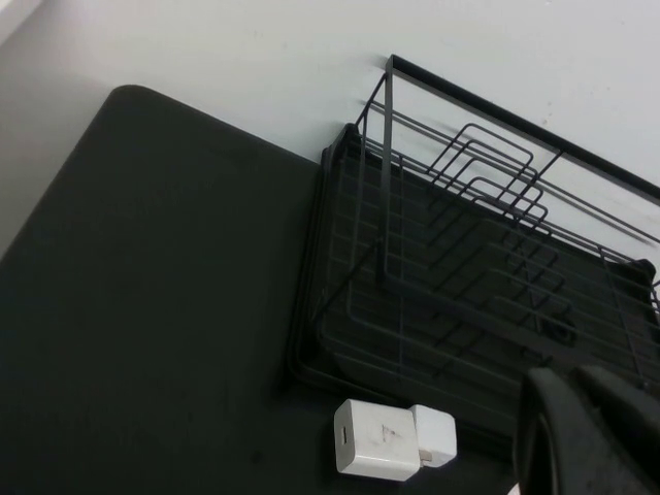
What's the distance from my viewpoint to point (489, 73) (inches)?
Approximately 25.2 inches.
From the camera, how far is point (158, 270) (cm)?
Approximately 51.2 centimetres.
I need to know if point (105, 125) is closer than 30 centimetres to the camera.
No.
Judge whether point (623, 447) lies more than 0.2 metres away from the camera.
No.
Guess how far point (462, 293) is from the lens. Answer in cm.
Approximately 64.4 centimetres.
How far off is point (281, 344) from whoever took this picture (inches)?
Approximately 20.4 inches.
